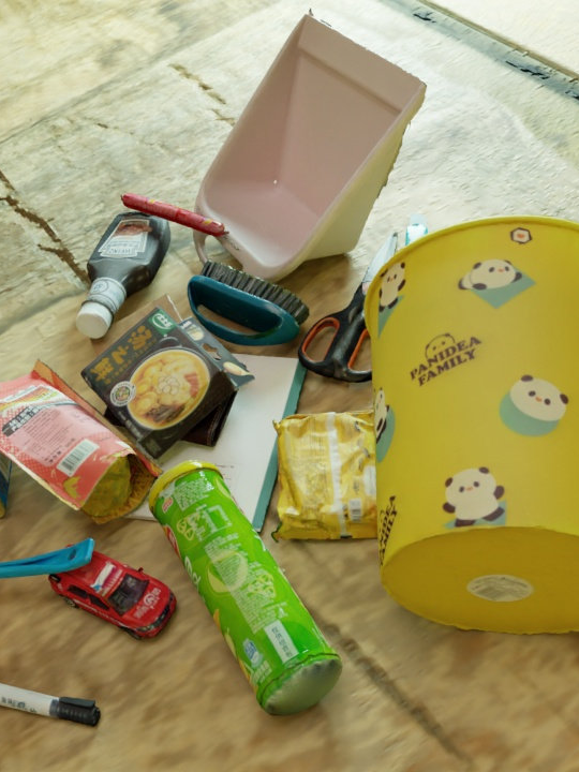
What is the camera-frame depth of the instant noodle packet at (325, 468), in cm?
87.4
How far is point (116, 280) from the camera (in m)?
1.089
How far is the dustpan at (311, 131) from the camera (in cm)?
106.6
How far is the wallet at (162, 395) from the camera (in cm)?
97.4
